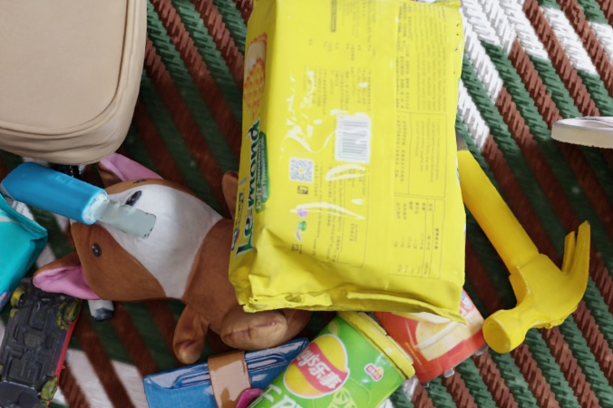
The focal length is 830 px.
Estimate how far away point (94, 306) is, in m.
0.641
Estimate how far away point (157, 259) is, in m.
0.536
